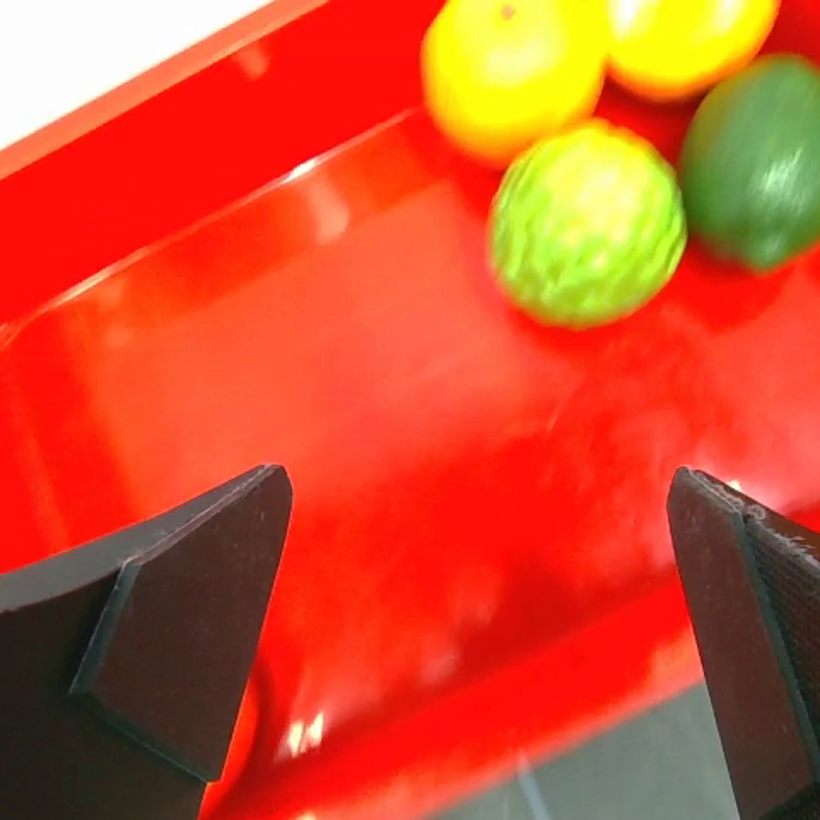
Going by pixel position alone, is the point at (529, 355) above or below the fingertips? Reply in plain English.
The point at (529, 355) appears above the fingertips in the photo.
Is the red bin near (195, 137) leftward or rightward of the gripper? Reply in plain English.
Measured against the claw, the red bin near (195, 137) lies left.
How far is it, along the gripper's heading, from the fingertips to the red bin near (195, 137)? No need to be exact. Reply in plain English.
Only counting the approach direction, the red bin near (195, 137) is forward of the fingertip plane by 8 inches.
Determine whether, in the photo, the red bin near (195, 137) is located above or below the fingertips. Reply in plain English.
The red bin near (195, 137) appears above the fingertips in the photo.
